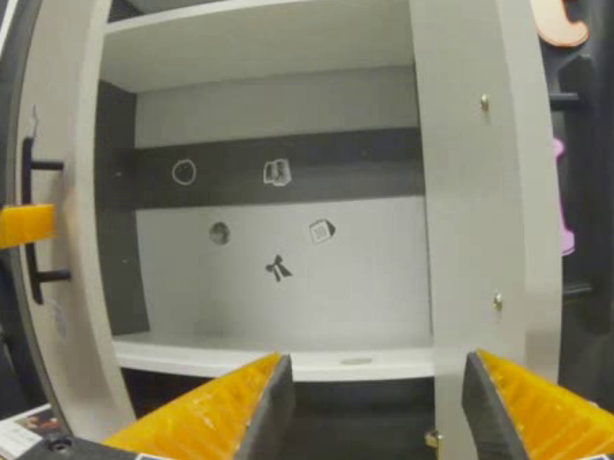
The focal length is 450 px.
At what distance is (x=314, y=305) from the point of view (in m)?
0.393

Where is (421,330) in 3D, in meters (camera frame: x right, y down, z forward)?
(0.099, 0.104, 0.370)

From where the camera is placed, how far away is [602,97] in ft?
1.544

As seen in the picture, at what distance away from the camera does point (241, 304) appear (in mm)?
410

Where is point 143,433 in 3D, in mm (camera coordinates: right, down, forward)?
(-41, 56, 90)

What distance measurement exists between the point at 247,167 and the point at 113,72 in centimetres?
15.9

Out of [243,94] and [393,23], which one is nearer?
[393,23]

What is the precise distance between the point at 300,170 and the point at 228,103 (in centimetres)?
10.0

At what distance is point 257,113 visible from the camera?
0.382 meters

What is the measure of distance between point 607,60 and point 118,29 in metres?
0.609

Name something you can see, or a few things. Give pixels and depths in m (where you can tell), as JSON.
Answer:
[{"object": "open shelves", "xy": [257, 30], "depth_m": 0.259}, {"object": "leaflet", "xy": [21, 430]}, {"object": "shoe cabinet", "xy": [264, 98], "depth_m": 0.378}]

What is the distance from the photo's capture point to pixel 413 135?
35.2cm

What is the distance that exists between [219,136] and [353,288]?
7.89 inches

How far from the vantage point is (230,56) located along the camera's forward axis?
309mm

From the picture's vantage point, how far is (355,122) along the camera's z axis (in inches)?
14.25

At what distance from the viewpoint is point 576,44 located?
0.472m

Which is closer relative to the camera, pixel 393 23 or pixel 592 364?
pixel 393 23
